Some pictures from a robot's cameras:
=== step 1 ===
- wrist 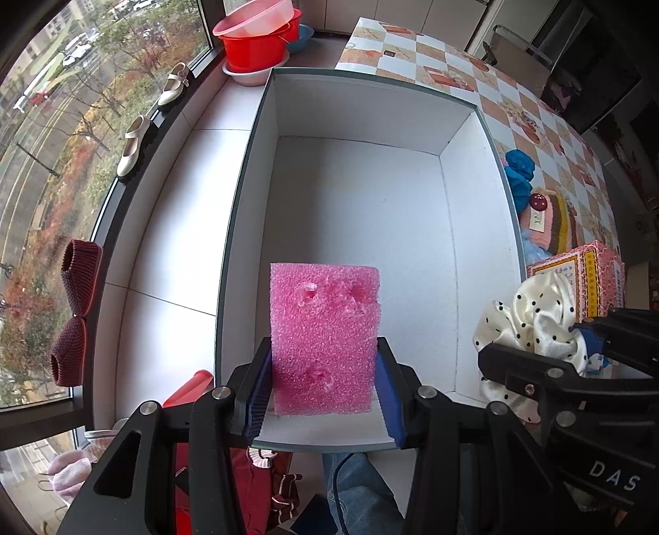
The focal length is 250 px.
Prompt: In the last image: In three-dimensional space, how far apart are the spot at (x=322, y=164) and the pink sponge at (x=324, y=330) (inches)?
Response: 8.1

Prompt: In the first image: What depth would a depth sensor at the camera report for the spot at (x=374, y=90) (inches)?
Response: 7.1

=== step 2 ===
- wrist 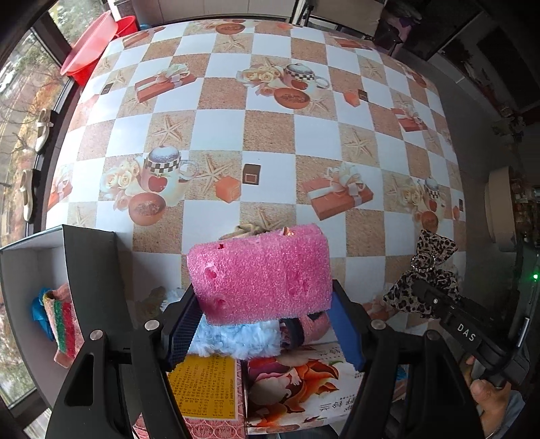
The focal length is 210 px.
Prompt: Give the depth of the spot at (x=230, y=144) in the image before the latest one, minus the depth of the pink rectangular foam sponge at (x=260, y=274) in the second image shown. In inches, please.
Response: 30.1

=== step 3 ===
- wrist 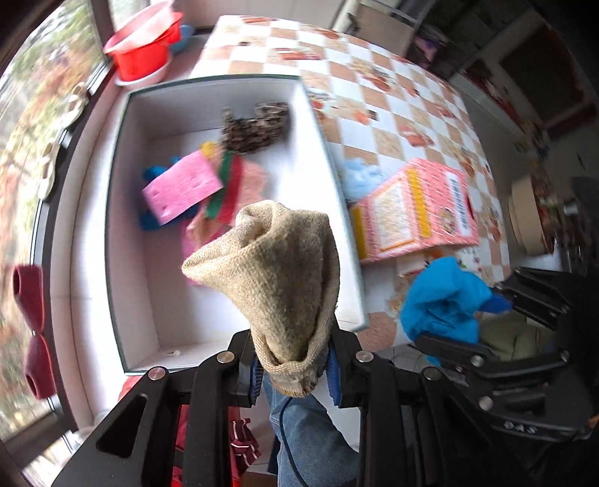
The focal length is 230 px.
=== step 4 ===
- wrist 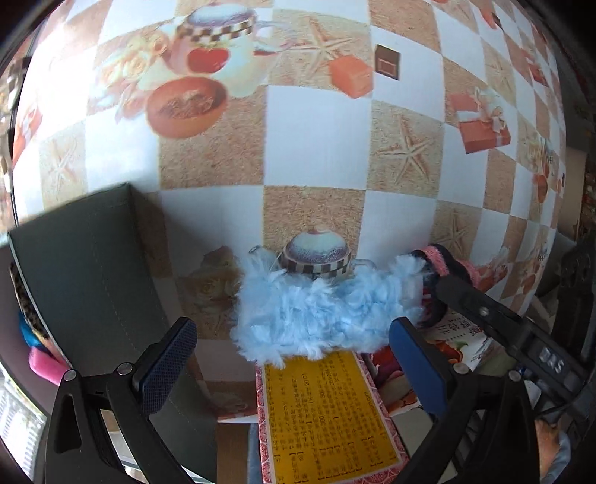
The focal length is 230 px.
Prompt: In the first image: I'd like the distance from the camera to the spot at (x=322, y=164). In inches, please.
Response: 9.8

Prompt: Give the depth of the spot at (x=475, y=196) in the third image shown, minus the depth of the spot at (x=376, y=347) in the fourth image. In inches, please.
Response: 10.1

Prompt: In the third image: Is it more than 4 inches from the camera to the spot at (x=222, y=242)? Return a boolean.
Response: false

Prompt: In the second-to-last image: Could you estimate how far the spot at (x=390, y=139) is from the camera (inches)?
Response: 13.9

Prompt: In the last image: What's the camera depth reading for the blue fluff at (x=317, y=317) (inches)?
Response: 5.4

